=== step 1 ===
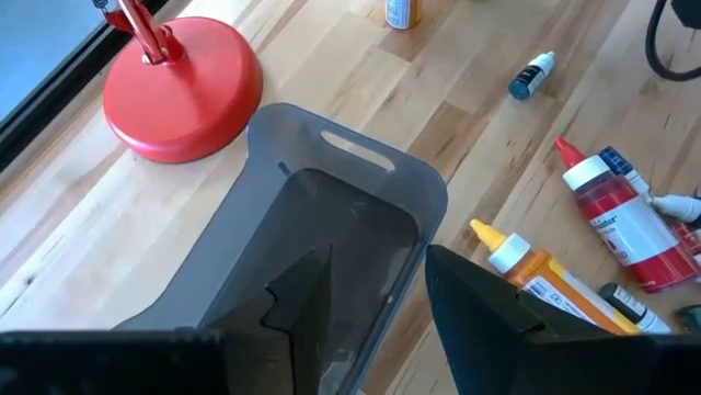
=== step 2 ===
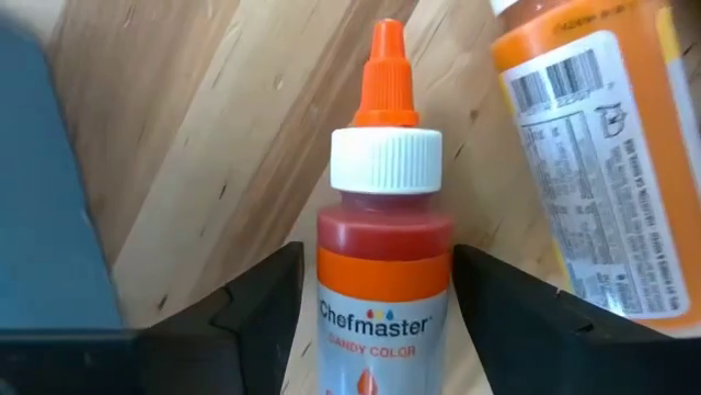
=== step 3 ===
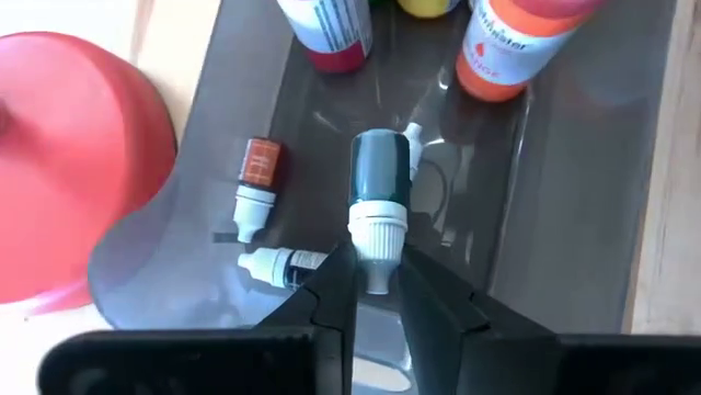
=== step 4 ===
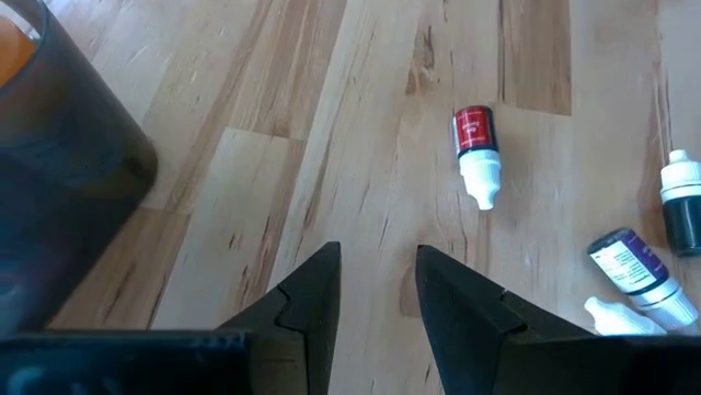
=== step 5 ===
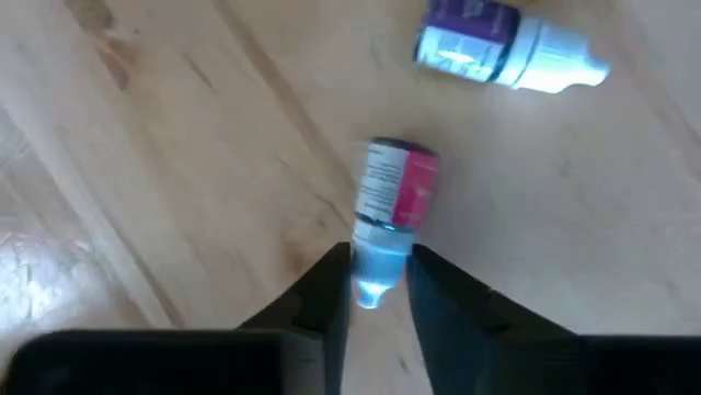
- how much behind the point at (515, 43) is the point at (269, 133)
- 30 mm
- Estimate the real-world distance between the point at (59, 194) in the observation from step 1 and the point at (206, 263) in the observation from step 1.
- 168 mm
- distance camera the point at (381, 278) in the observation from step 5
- 95 mm
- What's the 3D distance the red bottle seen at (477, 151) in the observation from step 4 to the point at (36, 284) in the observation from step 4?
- 192 mm
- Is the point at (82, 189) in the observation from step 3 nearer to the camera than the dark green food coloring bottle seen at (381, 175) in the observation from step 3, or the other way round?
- the dark green food coloring bottle seen at (381, 175) in the observation from step 3
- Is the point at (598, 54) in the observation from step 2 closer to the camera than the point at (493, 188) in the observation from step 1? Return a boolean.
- true
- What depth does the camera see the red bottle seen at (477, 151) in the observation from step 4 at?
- 163 mm
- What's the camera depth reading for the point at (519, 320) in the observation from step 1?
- 63 mm
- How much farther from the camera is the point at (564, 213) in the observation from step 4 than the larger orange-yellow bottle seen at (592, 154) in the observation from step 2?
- 90 mm
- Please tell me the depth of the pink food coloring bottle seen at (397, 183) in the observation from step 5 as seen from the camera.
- 94 mm
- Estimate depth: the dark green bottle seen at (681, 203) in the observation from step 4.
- 154 mm
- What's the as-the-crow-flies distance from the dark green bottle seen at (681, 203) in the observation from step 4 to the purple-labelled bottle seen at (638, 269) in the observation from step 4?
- 42 mm
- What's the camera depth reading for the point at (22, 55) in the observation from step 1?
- 375 mm
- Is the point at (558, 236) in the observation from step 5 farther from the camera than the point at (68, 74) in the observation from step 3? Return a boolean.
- false
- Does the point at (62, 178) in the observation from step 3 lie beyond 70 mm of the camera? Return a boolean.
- true
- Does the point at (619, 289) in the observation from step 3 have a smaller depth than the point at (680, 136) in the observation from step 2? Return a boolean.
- false
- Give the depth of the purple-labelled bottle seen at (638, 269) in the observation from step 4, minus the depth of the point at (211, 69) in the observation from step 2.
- 38 mm
